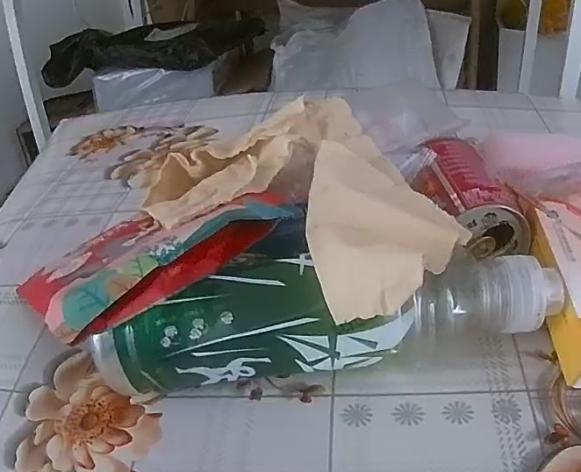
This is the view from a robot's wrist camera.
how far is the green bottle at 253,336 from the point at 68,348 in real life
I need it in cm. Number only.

15.2

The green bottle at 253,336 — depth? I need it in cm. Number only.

23.9

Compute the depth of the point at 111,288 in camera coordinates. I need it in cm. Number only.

22.2

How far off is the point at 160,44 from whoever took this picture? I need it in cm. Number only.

113.3

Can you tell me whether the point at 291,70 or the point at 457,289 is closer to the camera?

point at 457,289

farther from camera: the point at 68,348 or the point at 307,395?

point at 68,348

